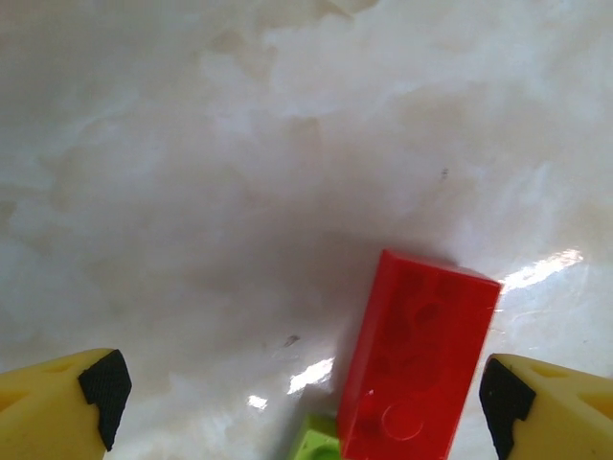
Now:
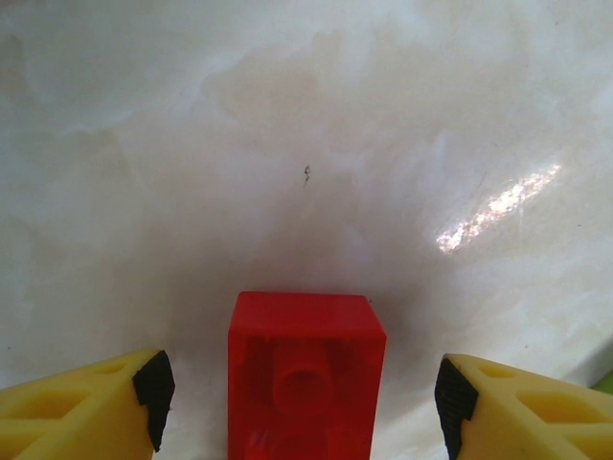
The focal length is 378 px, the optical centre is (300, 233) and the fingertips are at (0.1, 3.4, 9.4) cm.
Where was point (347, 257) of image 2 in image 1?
[459, 240]
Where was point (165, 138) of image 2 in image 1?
[352, 130]
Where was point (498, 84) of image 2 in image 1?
[589, 136]
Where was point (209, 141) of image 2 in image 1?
[382, 138]
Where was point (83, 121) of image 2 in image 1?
[298, 108]
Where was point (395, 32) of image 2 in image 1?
[524, 89]
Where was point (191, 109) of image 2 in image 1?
[375, 114]
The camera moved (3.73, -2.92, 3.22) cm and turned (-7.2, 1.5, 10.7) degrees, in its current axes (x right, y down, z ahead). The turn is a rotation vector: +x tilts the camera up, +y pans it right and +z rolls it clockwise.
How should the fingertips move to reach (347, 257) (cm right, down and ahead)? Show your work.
Match in image 1: (459, 240)
Lens distortion: small
Without the rotation = (459, 240) rotated by (7.2, -1.5, -10.7) degrees = (443, 164)
Parallax in x = 443 - 347 = 96 px
Pixels from centre = 443 - 300 = 143 px
Depth = (focal length · move right - pixels from centre · move ahead) / parallax = (378 · 3.73 - 143 · 3.22) / 96 = (1409.94 - 460.46) / 96 = 949.48 / 96 = 9.9 cm
Right of the camera = (x - centre x) · depth / focal length = (347 - 300) · 9.9 / 378 = 1.2 cm
Down from the camera = (y - centre y) · depth / focal length = (257 - 233) · 9.9 / 378 = 0.6 cm
From the fingertips = (right, down, depth) - fingertips = (1.2, 0.6, 9.9) - (0.1, 3.4, 9.4) = (1.1, -2.8, 0.5) cm
Would the fingertips close on that exact spot? no
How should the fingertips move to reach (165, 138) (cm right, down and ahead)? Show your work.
Match in image 1: (352, 130)
Lens distortion: small
Without the rotation = (352, 130) rotated by (7.2, -1.5, -10.7) degrees = (319, 70)
Parallax in x = 319 - 165 = 154 px
Pixels from centre = 319 - 300 = 19 px
Depth = (focal length · move right - pixels from centre · move ahead) / parallax = (378 · 3.73 - 19 · 3.22) / 154 = (1409.94 - 61.18) / 154 = 1348.76 / 154 = 8.8 cm
Right of the camera = (x - centre x) · depth / focal length = (165 - 300) · 8.8 / 378 = -3.1 cm
Down from the camera = (y - centre y) · depth / focal length = (138 - 233) · 8.8 / 378 = -2.2 cm
From the fingertips = (right, down, depth) - fingertips = (-3.1, -2.2, 8.8) - (0.1, 3.4, 9.4) = (-3.2, -5.6, -0.6) cm
Would the fingertips close on that exact spot? no
